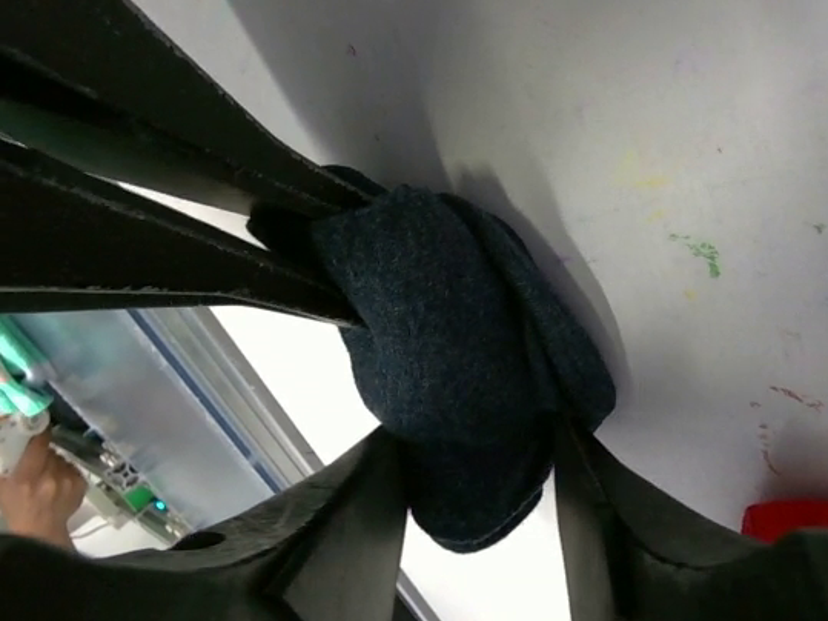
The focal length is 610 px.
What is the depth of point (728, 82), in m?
0.082
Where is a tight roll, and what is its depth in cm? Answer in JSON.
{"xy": [446, 338], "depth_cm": 11.2}
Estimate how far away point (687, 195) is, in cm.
9.6
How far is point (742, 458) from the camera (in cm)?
12.5
